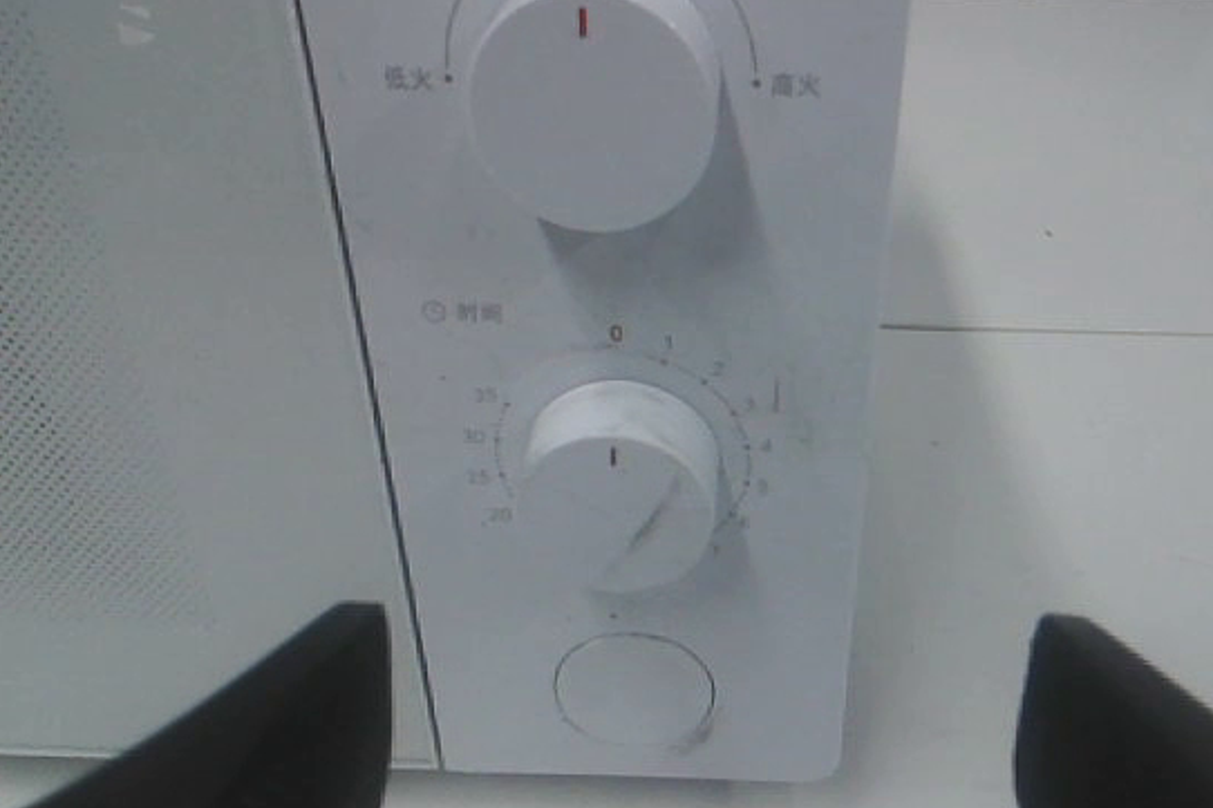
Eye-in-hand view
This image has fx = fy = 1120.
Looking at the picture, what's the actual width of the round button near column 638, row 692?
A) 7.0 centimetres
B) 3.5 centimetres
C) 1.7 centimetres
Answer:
B
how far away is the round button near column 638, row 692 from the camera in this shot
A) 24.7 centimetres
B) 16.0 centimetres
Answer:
A
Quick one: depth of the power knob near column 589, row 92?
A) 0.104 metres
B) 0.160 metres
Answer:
B
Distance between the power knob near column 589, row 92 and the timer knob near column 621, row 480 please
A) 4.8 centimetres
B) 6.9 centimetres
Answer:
B
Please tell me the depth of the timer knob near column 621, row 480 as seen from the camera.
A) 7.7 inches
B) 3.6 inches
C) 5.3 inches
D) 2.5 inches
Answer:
A
